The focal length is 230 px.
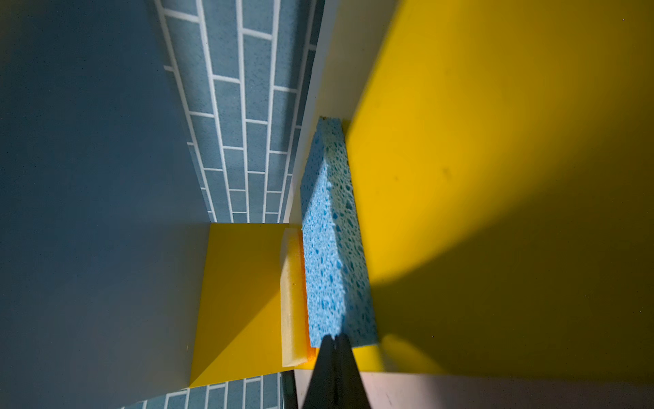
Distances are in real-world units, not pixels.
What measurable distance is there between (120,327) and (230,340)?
17.2cm

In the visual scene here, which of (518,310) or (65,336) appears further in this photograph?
(65,336)

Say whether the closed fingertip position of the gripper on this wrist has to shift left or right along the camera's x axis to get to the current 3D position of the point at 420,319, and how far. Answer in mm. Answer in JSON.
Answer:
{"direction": "right", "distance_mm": 29}

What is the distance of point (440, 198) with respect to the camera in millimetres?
65

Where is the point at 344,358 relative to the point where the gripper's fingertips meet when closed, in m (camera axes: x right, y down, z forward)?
(0.005, -0.005, -0.016)

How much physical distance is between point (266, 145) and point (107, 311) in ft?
1.159

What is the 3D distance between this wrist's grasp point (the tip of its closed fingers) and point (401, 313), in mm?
33

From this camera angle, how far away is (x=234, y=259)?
0.331 meters

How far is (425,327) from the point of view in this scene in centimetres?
7.1

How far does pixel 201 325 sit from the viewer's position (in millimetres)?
285

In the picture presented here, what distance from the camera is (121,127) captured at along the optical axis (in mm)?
135

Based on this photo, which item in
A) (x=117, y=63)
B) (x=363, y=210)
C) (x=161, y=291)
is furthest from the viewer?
(x=161, y=291)

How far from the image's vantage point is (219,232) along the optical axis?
0.345m

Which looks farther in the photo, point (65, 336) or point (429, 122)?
point (65, 336)

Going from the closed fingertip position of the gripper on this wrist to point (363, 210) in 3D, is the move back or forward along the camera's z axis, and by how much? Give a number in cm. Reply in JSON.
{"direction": "forward", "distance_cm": 1.8}

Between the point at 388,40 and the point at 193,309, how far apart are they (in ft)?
1.018

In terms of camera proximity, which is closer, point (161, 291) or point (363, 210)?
point (363, 210)

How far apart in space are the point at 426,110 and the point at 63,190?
0.145 meters

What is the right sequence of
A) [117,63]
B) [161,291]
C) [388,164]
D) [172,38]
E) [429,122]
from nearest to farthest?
[429,122] → [388,164] → [117,63] → [161,291] → [172,38]

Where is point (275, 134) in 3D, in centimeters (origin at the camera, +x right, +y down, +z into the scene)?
(-10.3, -13.2, 41.4)

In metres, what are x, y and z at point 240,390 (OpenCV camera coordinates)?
(-0.229, 0.408, 0.567)

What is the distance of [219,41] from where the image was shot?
283 millimetres

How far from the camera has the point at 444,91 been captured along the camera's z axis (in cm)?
6.5

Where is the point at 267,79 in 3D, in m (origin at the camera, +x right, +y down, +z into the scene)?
(-0.094, -0.180, 0.331)

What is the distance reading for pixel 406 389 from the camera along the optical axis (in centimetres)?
9.7

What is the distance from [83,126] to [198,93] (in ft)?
0.881

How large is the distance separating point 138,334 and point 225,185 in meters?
0.395
